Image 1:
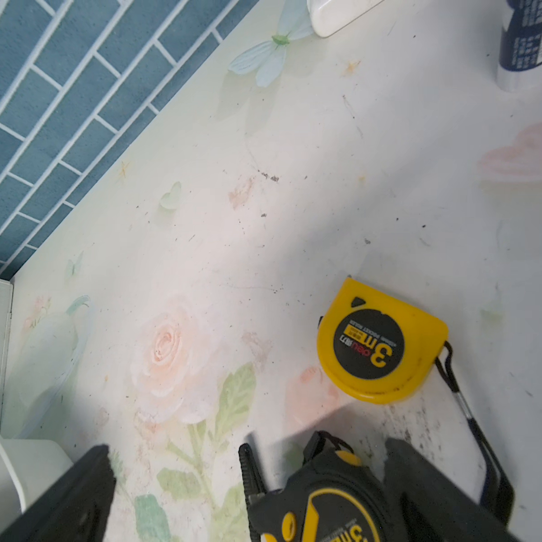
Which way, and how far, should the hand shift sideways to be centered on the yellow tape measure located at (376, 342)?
0.070 m to the right.

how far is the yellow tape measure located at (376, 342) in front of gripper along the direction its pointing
0.066 m.

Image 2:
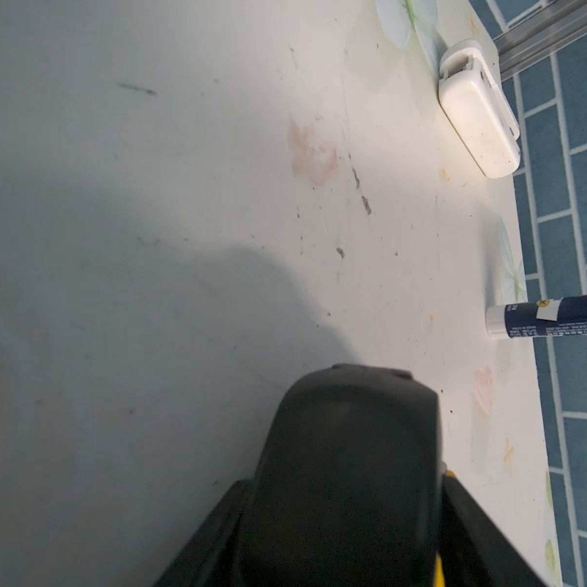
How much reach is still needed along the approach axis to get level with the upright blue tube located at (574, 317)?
0.135 m.

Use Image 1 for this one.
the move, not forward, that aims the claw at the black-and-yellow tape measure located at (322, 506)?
0.038 m to the right; 0.066 m down.

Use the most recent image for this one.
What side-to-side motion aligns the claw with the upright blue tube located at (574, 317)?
0.159 m to the right.

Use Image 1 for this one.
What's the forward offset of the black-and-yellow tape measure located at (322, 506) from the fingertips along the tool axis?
0.022 m.

